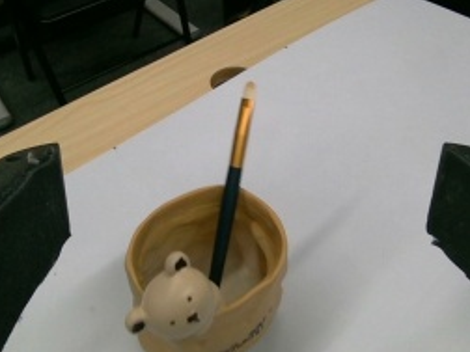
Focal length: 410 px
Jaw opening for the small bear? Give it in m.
0.028
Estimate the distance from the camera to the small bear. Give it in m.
0.150
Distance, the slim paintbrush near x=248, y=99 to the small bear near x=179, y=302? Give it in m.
0.103
